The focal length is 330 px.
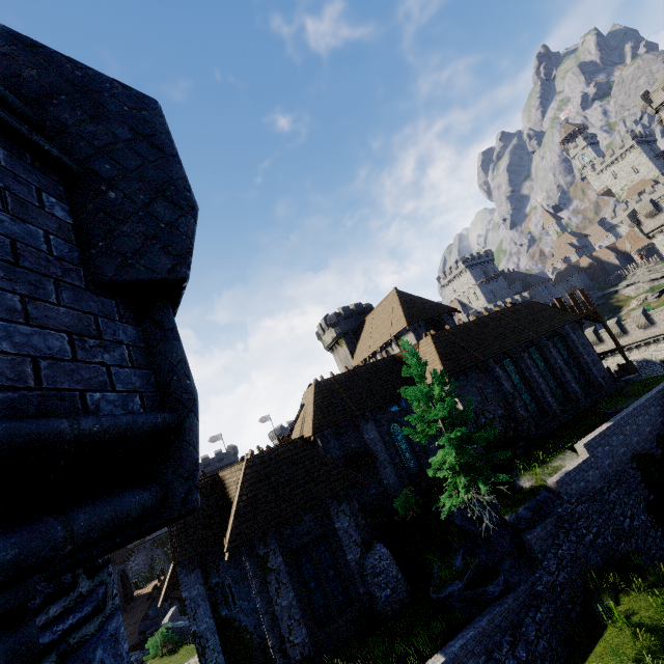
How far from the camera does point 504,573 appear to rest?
1410 cm

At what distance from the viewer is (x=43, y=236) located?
172cm

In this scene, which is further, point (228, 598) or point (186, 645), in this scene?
point (186, 645)

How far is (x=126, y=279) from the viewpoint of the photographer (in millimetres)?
2010

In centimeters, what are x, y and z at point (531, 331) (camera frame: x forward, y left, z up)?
(2594, -1560, 4)

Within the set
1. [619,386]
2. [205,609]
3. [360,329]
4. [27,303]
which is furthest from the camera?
[360,329]

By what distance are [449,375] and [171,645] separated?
1008 inches

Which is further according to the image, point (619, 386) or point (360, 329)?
point (360, 329)

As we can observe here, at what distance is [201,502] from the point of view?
1853 centimetres

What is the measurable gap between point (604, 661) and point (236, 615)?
15.2 metres

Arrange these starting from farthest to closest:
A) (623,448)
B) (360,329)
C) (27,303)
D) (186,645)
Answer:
(360,329), (186,645), (623,448), (27,303)

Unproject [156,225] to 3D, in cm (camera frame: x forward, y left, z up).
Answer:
(227, 120, 73)

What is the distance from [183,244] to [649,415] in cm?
2743

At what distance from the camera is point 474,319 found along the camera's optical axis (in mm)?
27500

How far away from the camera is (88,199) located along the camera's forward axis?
2.10 metres

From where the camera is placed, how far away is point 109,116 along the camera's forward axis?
246 centimetres

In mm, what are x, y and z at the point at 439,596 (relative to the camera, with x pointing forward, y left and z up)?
(13773, -4455, -10954)

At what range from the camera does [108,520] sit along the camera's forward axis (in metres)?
1.47

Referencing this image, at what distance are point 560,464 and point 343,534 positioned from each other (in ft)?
40.2

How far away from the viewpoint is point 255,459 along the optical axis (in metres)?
18.1

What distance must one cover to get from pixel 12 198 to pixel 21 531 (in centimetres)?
153

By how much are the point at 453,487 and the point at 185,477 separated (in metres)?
15.7

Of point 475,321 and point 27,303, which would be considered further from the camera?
point 475,321
